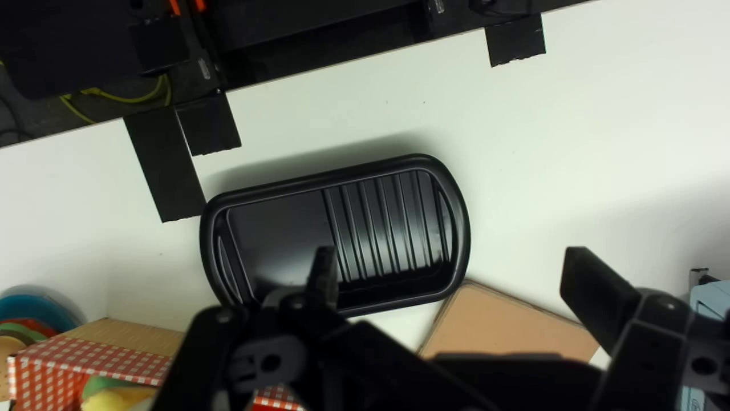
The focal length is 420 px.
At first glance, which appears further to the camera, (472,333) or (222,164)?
(472,333)

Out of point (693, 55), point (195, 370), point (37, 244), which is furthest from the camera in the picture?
point (37, 244)

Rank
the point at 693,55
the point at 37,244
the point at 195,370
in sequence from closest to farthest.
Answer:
the point at 195,370 < the point at 693,55 < the point at 37,244

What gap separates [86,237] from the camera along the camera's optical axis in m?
0.422

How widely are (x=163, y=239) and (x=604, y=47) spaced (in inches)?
17.97

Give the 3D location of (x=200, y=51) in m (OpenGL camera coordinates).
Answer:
(-0.144, 0.135, -0.362)

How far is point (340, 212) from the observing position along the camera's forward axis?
0.415 metres

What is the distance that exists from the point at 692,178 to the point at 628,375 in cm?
43.4

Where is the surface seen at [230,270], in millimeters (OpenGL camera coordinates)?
(-135, -63, -413)

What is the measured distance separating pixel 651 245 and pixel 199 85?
1.572ft

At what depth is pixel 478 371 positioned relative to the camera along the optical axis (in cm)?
9.2

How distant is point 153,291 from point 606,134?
18.99 inches

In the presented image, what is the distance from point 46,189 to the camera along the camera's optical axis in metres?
0.407

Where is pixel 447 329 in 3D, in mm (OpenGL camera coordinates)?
(86, -130, -446)

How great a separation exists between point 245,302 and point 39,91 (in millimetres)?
288

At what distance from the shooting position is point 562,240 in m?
0.432

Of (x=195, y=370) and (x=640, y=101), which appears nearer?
(x=195, y=370)

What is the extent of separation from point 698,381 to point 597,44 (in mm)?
344

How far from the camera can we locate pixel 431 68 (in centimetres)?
37.9

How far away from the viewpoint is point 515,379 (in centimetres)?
8.9

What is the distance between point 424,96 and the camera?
386mm

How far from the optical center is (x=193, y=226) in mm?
421

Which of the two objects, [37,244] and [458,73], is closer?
[458,73]
